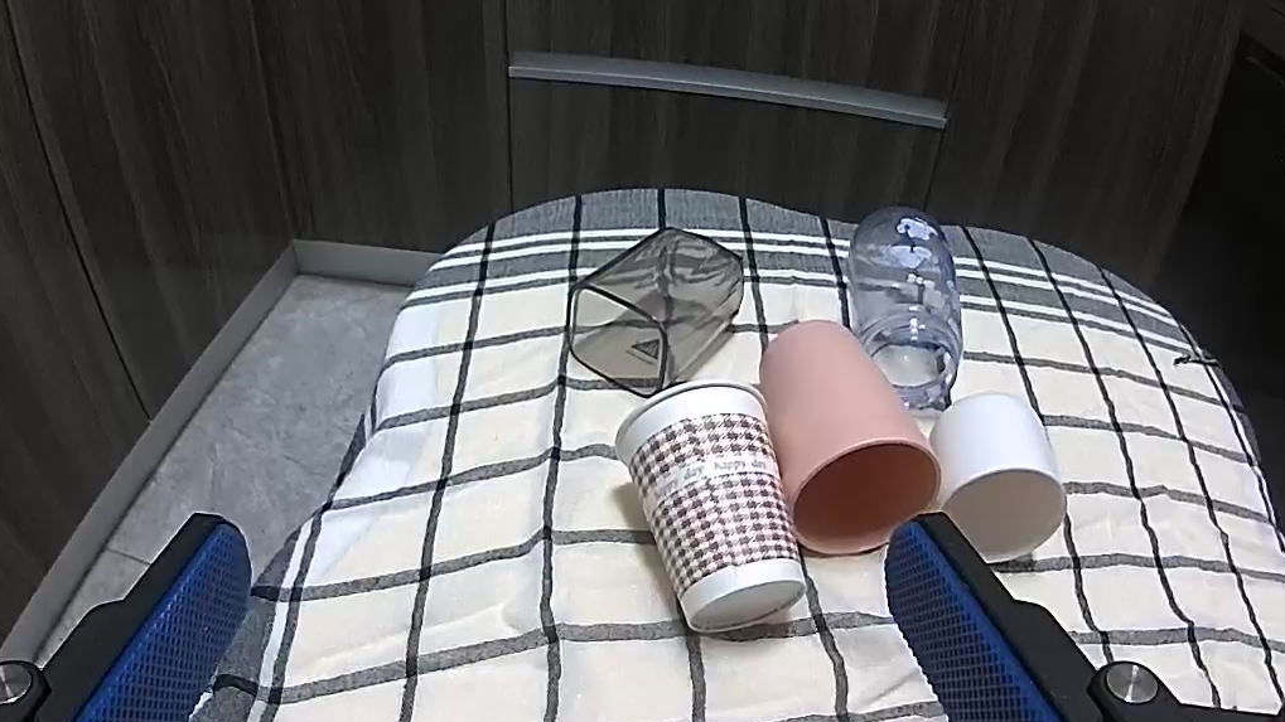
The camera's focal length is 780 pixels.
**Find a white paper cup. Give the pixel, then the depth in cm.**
(713, 502), 30.2 cm

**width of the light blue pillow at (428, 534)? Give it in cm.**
There isn't a light blue pillow in this view.

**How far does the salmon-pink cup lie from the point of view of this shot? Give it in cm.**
around 31.5 cm

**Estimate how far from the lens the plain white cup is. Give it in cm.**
around 30.2 cm

